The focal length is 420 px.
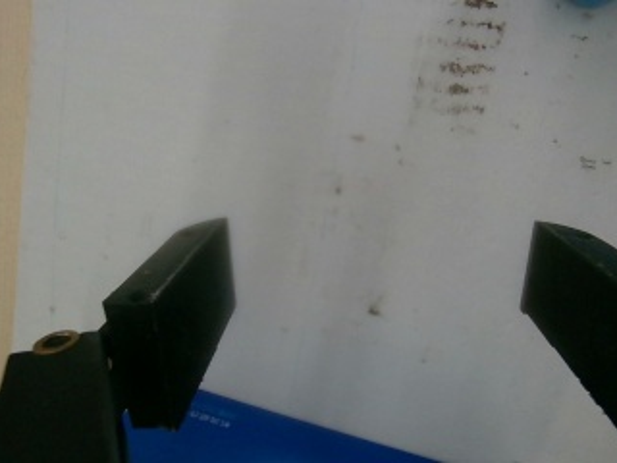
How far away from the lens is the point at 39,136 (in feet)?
0.923

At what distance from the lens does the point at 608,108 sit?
206 mm

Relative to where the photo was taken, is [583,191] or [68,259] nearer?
[583,191]

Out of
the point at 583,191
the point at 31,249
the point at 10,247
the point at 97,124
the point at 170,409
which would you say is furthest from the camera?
the point at 10,247

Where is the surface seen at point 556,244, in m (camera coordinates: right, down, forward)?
(0.053, 0.003, 0.086)

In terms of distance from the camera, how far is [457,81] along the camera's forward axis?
0.723ft

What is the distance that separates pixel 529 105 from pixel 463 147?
0.040m

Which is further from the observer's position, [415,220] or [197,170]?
[197,170]

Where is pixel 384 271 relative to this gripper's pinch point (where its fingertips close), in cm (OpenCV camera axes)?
(2.7, 1.7, 13.2)

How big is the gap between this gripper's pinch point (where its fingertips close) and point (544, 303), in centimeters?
4.2

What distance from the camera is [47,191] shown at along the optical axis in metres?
0.286

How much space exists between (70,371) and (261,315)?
204mm

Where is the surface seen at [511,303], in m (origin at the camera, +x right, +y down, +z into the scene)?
(0.116, 0.041, 0.230)

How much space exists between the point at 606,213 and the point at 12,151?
1.257 feet

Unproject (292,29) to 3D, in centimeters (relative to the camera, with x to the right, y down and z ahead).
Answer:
(-0.9, -11.4, 23.6)

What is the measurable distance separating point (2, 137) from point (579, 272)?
36.0cm

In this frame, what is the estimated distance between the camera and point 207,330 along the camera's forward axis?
8.9 centimetres

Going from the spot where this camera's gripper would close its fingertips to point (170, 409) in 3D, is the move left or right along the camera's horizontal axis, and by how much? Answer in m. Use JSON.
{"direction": "left", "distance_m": 0.042}

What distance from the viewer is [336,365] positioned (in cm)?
25.8

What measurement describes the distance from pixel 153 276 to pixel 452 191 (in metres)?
0.189

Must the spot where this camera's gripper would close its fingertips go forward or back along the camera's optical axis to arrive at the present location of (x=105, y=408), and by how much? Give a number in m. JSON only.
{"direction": "back", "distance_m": 0.056}

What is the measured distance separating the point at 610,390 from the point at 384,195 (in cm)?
17.3

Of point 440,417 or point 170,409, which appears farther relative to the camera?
point 440,417

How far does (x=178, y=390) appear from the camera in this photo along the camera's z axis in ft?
0.254

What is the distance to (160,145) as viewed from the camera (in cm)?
26.3

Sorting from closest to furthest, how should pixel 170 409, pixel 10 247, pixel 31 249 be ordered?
pixel 170 409, pixel 31 249, pixel 10 247

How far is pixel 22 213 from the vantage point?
293 millimetres
